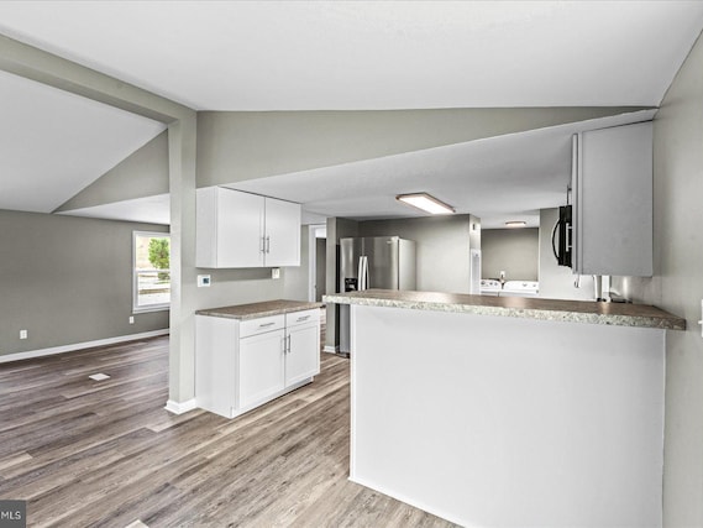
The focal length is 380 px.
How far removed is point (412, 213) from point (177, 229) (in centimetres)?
327

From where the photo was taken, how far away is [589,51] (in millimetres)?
1361

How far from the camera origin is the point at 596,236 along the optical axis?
192cm

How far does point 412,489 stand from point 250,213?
2708mm

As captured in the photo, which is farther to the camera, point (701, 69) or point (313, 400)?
point (313, 400)

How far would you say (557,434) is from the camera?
5.97 ft

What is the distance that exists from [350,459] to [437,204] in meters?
2.89

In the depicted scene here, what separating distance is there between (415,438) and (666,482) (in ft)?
3.57

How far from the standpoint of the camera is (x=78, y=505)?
2.08 m

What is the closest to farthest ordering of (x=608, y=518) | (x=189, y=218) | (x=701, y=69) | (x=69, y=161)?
(x=701, y=69)
(x=608, y=518)
(x=189, y=218)
(x=69, y=161)

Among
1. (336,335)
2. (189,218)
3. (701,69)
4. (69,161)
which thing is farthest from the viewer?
(336,335)

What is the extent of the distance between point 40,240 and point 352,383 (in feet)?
18.2

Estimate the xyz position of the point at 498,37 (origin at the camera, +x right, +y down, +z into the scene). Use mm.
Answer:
(513, -795, 1348)

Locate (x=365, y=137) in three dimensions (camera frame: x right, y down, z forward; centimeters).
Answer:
(8, -84, 252)

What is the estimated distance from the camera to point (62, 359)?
203 inches

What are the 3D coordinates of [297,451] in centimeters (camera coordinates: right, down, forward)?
(-40, 136, 273)

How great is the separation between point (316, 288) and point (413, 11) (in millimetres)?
8713

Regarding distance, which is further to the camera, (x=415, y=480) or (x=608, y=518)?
(x=415, y=480)

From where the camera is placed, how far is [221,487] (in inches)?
89.7

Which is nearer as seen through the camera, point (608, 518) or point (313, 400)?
point (608, 518)

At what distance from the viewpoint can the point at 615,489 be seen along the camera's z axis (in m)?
1.72

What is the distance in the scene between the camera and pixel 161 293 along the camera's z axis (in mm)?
6891

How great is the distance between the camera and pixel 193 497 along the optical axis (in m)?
2.17
